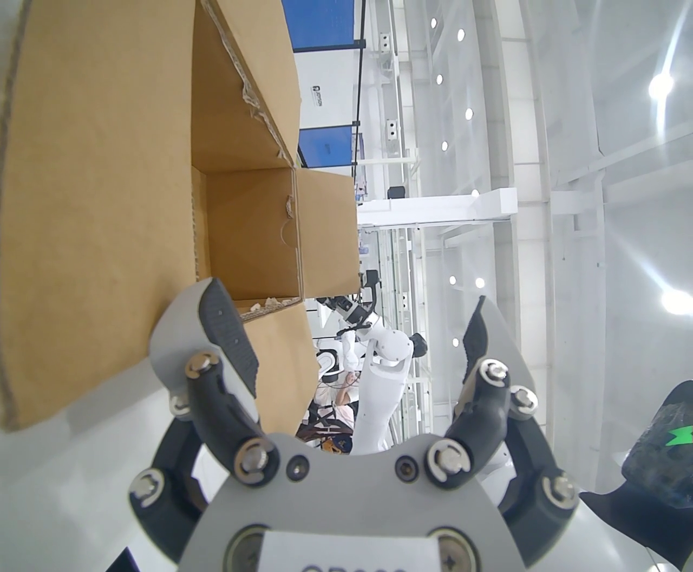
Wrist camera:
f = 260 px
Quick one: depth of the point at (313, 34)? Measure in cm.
222 centimetres from the camera.
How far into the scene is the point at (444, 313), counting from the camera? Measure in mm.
It's roughly 6365 millimetres from the lens.
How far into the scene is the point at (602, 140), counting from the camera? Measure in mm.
About 3372 millimetres.
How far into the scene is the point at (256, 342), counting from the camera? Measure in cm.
I'd say 22 centimetres.
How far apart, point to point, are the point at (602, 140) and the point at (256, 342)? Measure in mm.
About 5255 millimetres, straight-line.
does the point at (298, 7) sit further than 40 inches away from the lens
Yes
